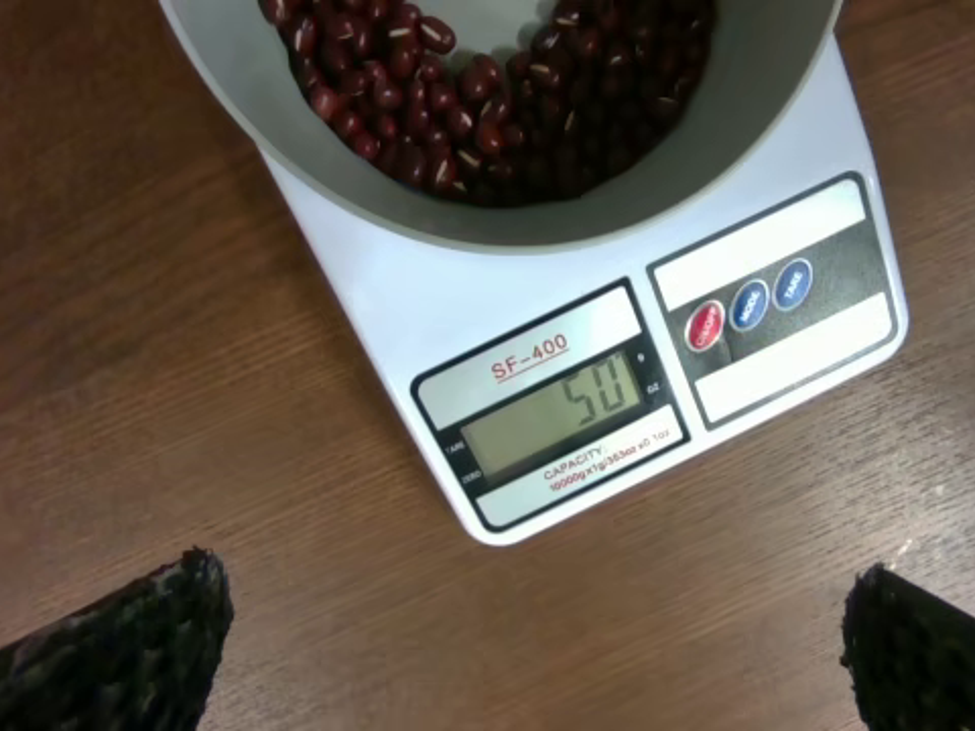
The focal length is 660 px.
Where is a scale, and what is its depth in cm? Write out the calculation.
Location: (577, 364)
Opposite edges: (369, 355), (890, 238)
Span in pixels = √((890 - 369)² + (355 - 238)²) = 534 px
Actual span ≈ 15.5 cm
Distance = focal length · actual span / span in pixels = 660 · 15.5 / 534 = 19.2 cm
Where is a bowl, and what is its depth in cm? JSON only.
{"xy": [772, 31], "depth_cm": 13.7}
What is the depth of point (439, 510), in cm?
21.4
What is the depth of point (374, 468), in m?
0.21
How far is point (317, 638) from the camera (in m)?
0.22
